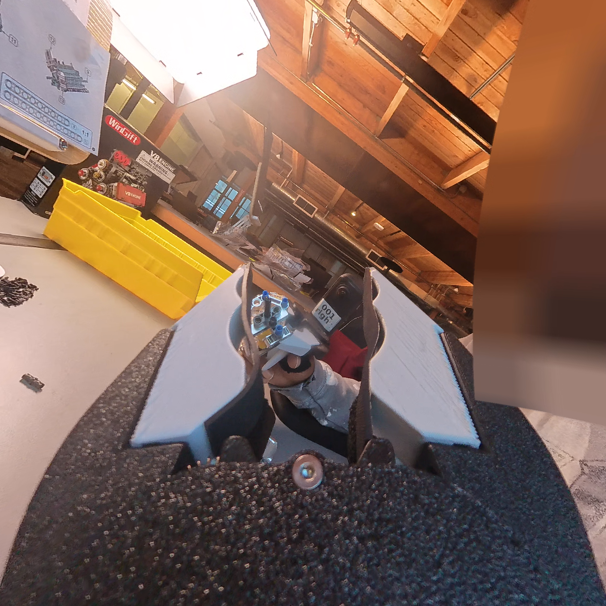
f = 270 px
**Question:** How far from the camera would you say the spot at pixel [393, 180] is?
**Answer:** Roughly 13.3 ft

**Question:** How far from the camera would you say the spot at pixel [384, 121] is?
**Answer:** Roughly 10.9 ft

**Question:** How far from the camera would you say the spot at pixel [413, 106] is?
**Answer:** Roughly 10.3 ft

